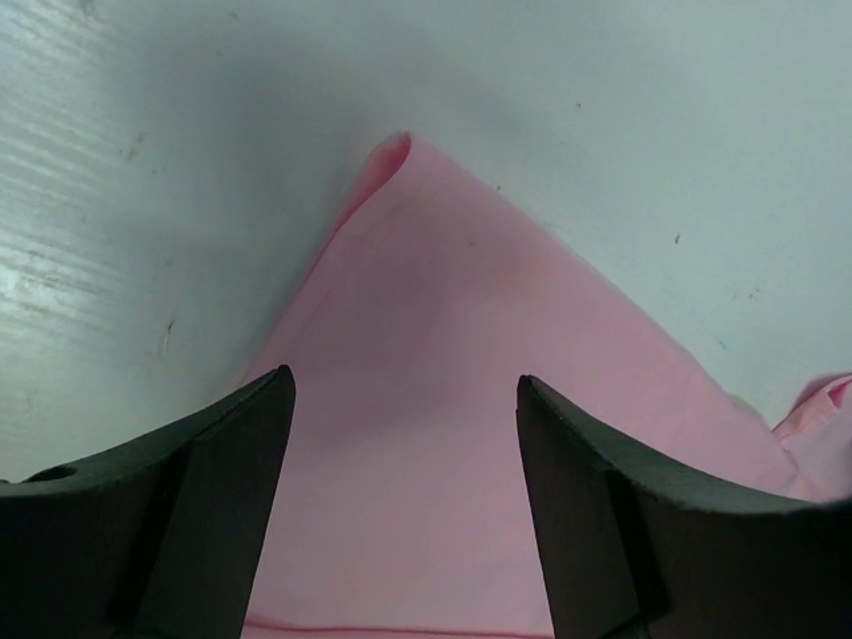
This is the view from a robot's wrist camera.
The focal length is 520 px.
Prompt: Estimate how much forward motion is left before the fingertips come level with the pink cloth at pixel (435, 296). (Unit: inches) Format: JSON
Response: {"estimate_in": 2.2}

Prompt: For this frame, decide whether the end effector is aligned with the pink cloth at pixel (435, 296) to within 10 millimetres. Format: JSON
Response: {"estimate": false}

